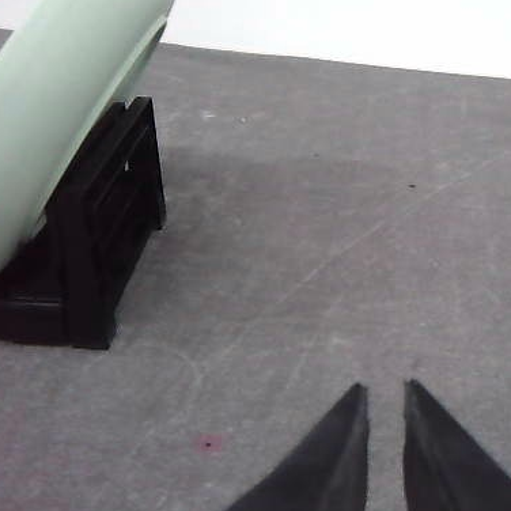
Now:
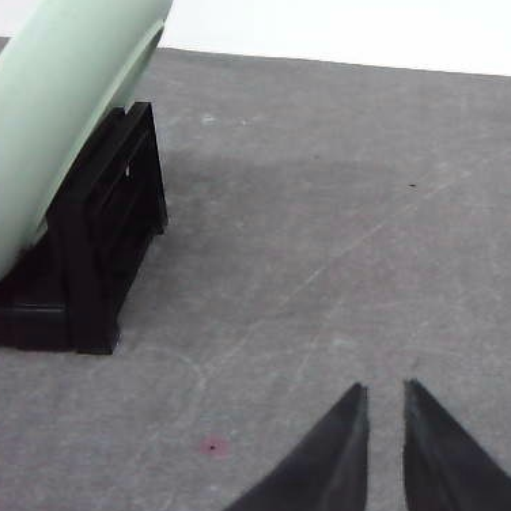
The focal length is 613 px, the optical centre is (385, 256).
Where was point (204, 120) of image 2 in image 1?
[204, 116]
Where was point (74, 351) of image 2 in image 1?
[70, 345]
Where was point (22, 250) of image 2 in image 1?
[20, 243]
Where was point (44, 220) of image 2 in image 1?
[43, 213]
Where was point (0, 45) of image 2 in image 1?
[1, 38]
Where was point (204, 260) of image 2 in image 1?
[202, 256]
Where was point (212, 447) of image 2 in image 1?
[208, 444]
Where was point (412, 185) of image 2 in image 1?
[411, 186]
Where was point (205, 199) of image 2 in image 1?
[204, 195]
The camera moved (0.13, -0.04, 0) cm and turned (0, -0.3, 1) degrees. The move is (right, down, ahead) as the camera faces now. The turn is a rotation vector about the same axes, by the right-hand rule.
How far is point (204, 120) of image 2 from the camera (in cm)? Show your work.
In image 1: (204, 116)
Lens distortion: small
Without the rotation = (204, 116) rotated by (0, 0.3, -1) degrees = (205, 119)
Shift in x = 205 - 204 = 1 px, too small to triangulate
Estimated depth ≈ 52.1 cm
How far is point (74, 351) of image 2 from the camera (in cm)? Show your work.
In image 1: (70, 345)
Lens distortion: small
Without the rotation = (70, 345) rotated by (0, 0.3, -1) degrees = (76, 350)
Shift in x = 76 - 74 = 2 px, too small to triangulate
Estimated depth ≈ 28.5 cm
